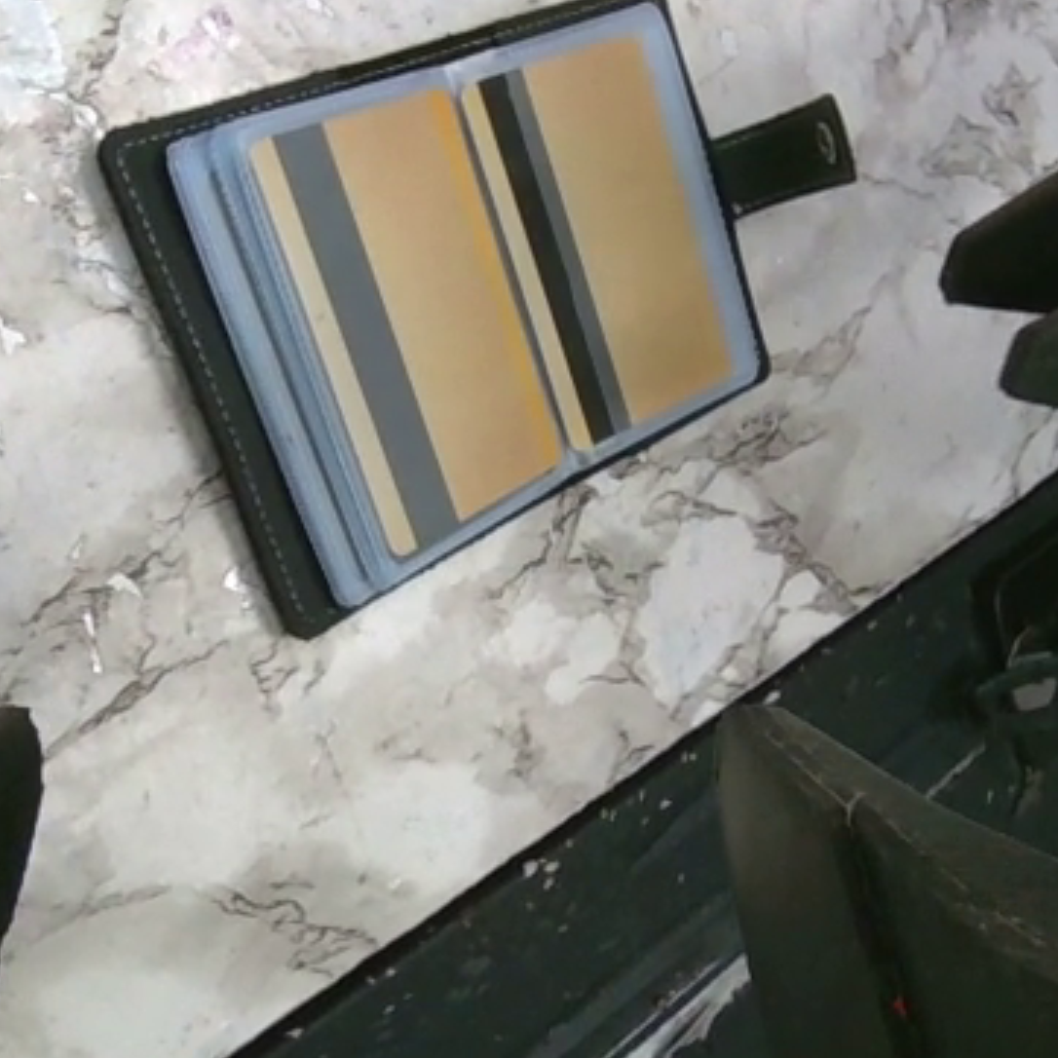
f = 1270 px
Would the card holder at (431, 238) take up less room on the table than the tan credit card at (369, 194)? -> no
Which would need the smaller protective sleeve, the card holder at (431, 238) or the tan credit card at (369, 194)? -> the tan credit card
